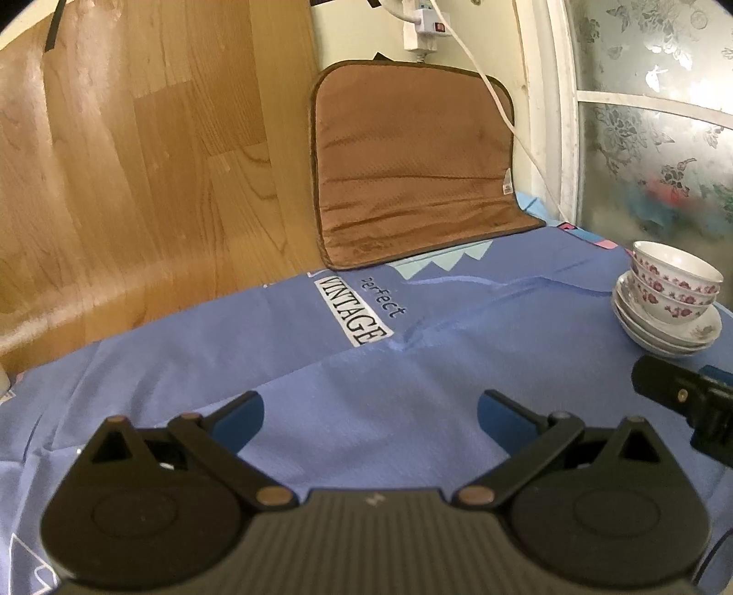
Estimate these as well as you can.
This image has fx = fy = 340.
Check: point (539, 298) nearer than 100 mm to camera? no
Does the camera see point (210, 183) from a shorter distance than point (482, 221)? yes
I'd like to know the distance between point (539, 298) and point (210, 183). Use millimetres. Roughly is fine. 439 mm
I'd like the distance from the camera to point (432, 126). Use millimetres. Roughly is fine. 472 mm
